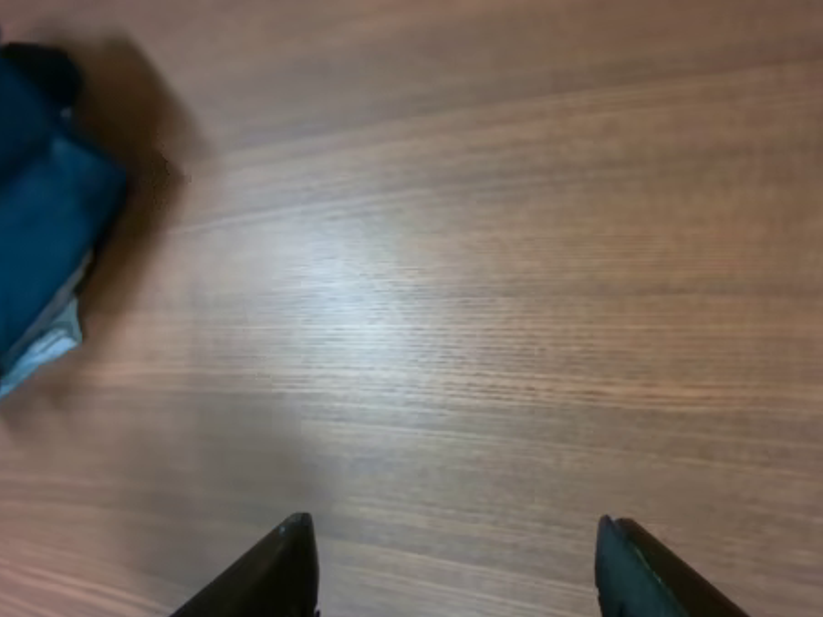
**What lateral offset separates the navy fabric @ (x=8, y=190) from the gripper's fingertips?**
left: 28.0 centimeters

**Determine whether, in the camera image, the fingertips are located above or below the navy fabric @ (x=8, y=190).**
below

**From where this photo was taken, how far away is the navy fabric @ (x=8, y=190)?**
35.2 centimeters

